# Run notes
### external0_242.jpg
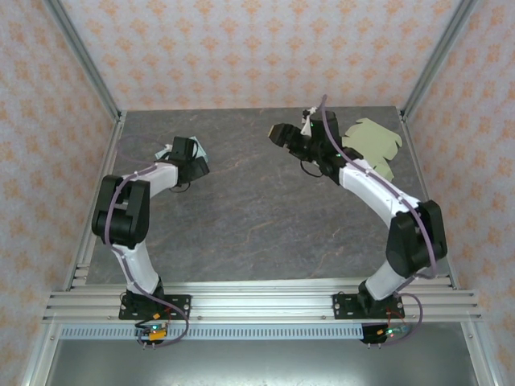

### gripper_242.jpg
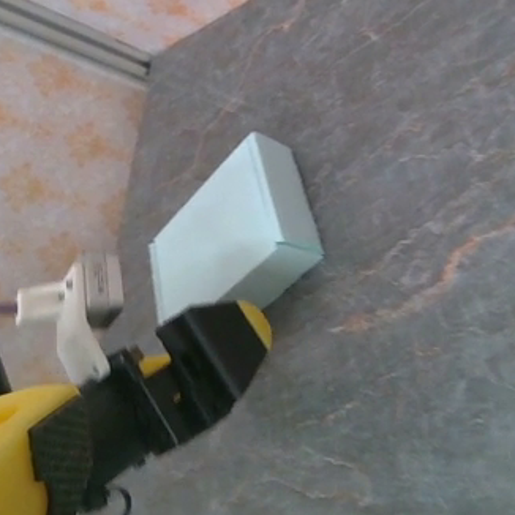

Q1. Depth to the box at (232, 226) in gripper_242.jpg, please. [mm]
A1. 456 mm

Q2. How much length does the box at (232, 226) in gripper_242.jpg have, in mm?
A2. 166 mm

